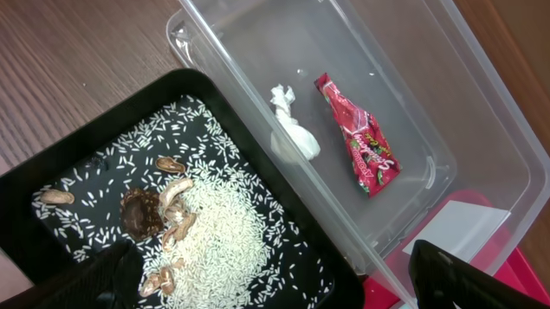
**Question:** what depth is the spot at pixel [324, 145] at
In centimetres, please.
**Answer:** 29.5

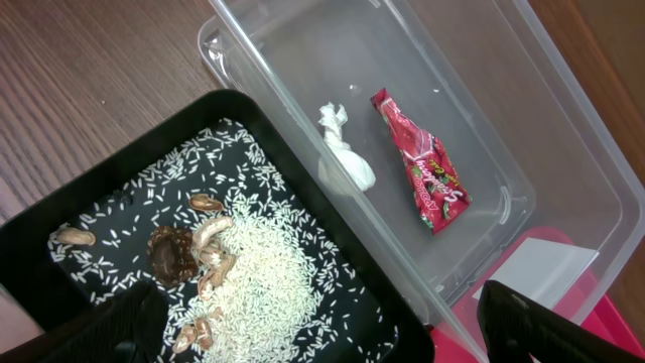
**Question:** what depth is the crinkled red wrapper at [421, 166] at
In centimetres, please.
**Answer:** 28.7

